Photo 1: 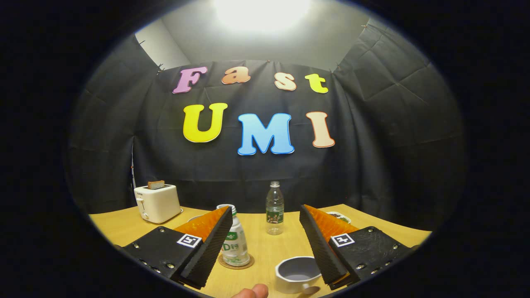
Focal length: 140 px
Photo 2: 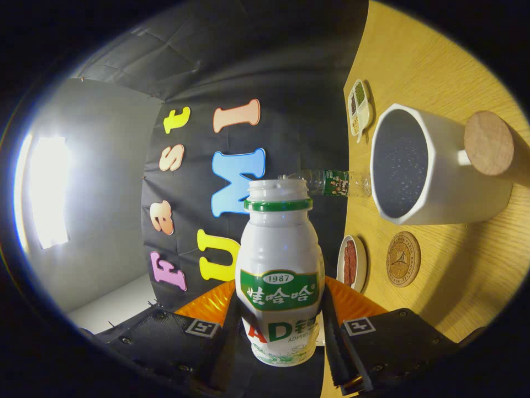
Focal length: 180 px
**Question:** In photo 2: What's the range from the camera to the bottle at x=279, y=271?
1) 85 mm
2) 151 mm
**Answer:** 1

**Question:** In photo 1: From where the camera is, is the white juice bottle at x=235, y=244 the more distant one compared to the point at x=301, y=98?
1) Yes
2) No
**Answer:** 2

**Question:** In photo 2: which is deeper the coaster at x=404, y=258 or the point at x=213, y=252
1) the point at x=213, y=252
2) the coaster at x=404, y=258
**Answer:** 1

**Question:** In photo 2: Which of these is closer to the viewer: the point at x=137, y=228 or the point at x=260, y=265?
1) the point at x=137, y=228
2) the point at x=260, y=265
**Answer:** 2

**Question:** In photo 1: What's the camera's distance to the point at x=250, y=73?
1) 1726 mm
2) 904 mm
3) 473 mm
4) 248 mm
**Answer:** 2

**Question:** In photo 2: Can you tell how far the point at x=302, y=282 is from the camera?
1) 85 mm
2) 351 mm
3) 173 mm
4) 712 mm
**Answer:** 1

